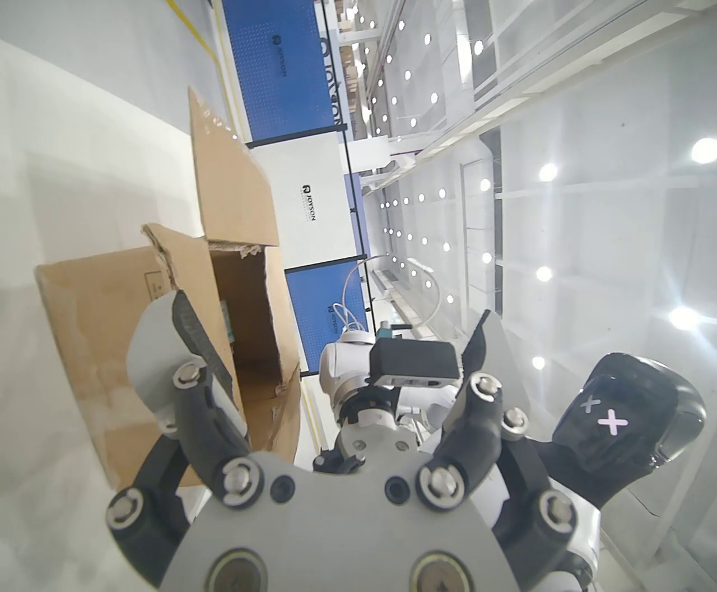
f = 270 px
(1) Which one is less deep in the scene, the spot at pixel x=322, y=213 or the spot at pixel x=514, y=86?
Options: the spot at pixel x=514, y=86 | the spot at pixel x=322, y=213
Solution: the spot at pixel x=322, y=213
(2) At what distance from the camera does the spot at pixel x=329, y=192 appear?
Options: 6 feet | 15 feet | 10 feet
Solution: 10 feet
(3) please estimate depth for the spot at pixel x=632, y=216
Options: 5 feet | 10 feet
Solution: 10 feet
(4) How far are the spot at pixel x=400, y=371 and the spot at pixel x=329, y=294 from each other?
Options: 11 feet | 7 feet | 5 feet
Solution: 11 feet
